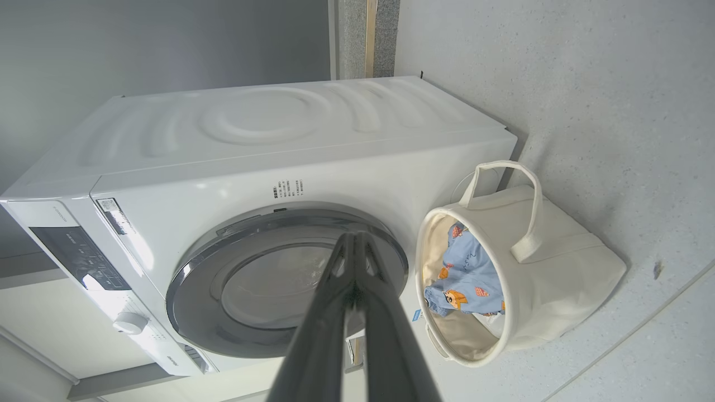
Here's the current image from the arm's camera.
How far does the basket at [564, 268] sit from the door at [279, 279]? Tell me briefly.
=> Straight line: 54.6 cm.
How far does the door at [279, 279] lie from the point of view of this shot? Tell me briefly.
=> Roughly 63.8 cm from the viewpoint.
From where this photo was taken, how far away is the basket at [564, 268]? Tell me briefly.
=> I'd say 39.4 cm.
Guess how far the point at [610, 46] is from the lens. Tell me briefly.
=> 38.9 cm or so.
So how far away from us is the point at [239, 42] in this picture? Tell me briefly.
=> About 108.3 cm.
